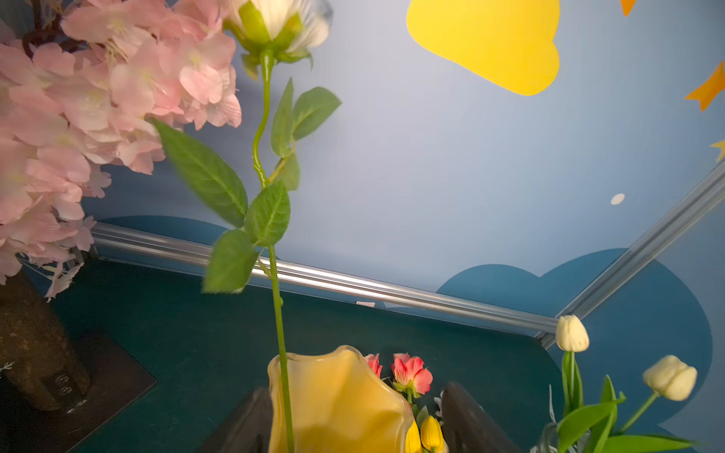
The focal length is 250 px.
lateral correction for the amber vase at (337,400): Left 2 centimeters
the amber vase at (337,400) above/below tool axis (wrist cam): Down 14 centimeters
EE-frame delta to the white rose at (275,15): Left 5 centimeters; up 13 centimeters; forward 13 centimeters
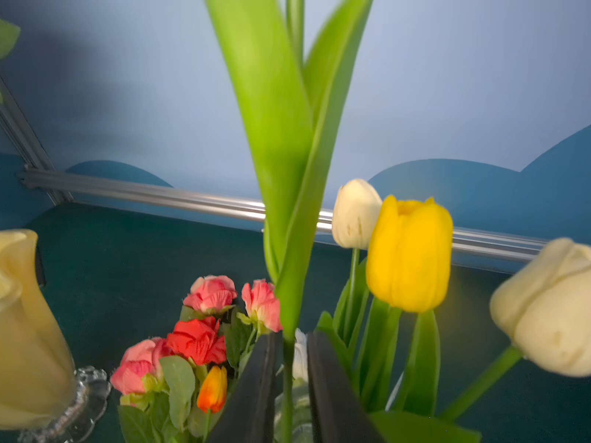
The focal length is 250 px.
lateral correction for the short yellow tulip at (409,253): Right 5 centimeters
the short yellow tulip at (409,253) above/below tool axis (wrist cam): Up 3 centimeters
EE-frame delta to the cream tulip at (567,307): Right 10 centimeters; up 2 centimeters; forward 0 centimeters
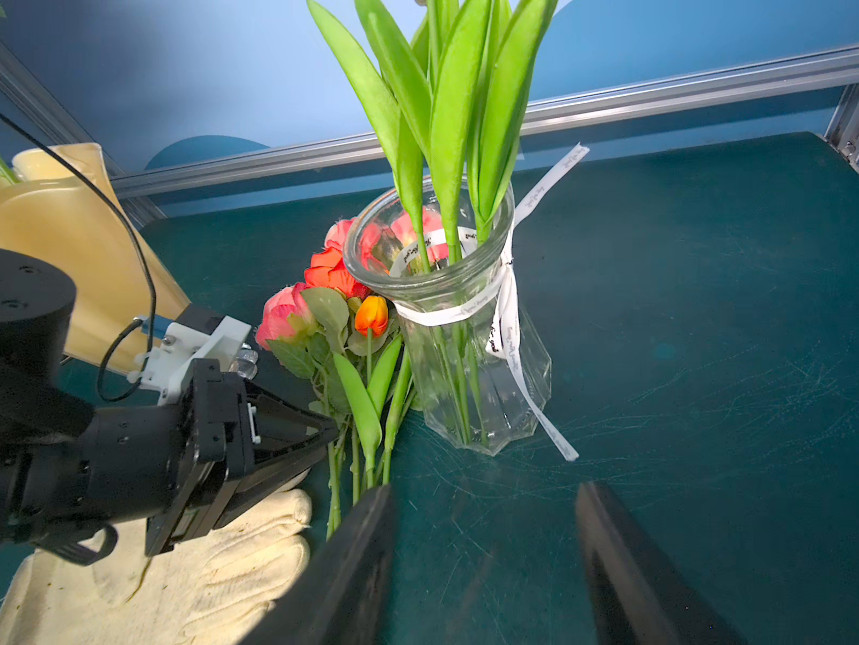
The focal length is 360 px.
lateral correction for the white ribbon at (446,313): Left 2 centimeters
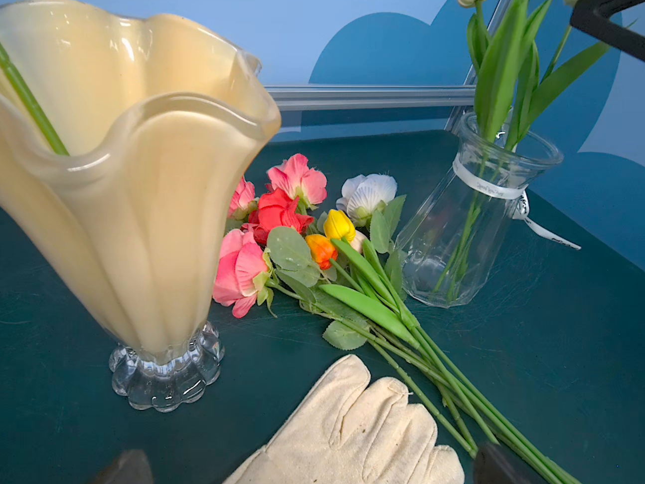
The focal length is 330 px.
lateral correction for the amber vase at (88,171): Left 7 centimeters
